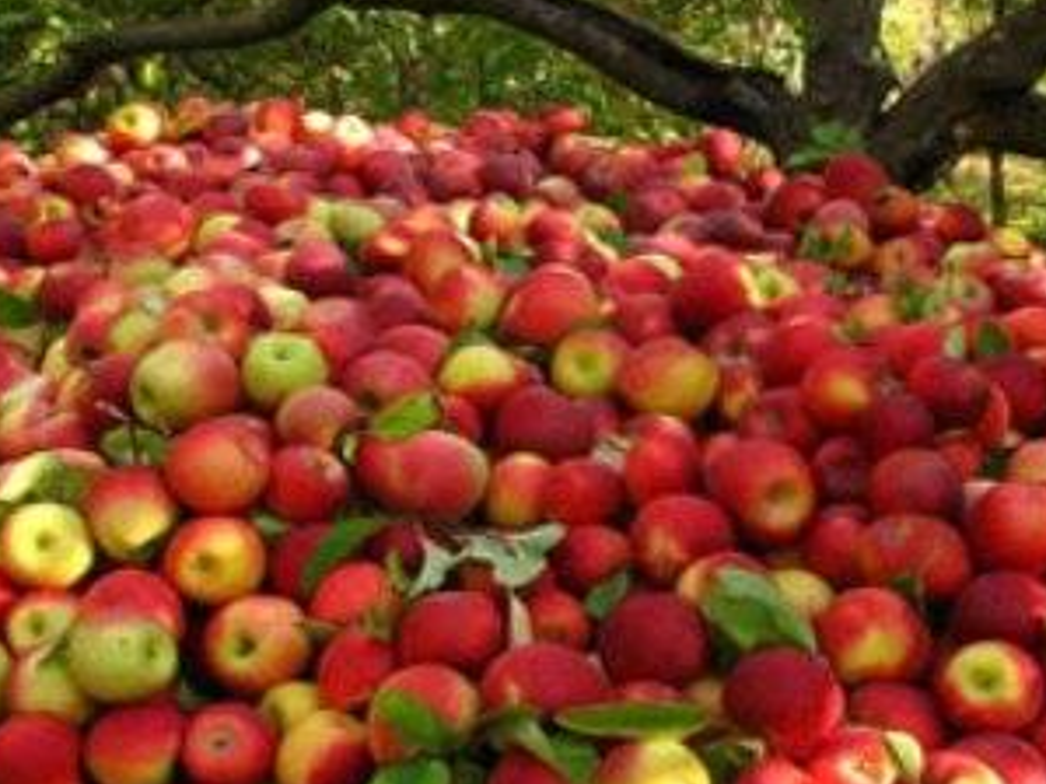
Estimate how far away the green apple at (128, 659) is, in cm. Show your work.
Endpoints: (63, 658), (179, 658)
Actual size ≈ 14.3 cm
Size in pixels = 179 − 63 = 116 px
Focal length ≈ 1930 px
Depth = focal length × actual size ÷ size in pixels = 1930 × 14.3 ÷ 116 = 237.9 cm
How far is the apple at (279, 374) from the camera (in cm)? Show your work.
Endpoints: (240, 369), (329, 369)
Actual size ≈ 13.0 cm
Size in pixels = 329 − 240 = 89 px
Depth = focal length × actual size ÷ size in pixels = 1930 × 13.0 ÷ 89 = 281.9 cm
